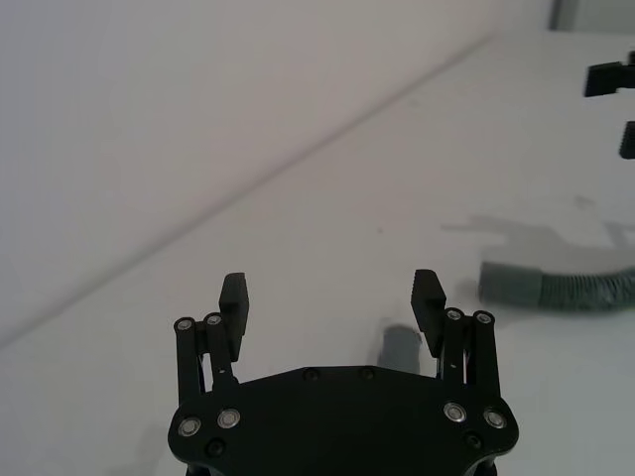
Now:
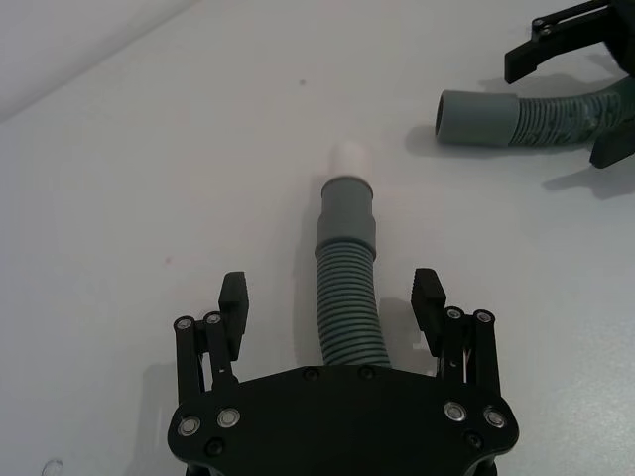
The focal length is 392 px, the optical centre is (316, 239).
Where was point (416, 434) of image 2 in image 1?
on the gripper
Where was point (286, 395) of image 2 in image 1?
on the gripper
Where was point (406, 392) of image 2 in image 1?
on the gripper
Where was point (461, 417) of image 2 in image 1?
on the gripper
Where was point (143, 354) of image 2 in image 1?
hidden
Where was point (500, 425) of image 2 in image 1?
on the gripper
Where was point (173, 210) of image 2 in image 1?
[291, 349]
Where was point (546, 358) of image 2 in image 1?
out of view
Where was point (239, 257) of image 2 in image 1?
hidden
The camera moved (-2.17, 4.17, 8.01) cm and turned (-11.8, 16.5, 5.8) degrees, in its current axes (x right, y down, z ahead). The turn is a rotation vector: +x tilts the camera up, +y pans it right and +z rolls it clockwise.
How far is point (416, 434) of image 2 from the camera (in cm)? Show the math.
In image 1: it moves with the camera, so can't triangulate
Estimated depth ~ 9.2 cm
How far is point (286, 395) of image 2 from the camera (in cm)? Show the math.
In image 1: it moves with the camera, so can't triangulate
Estimated depth ~ 9.9 cm
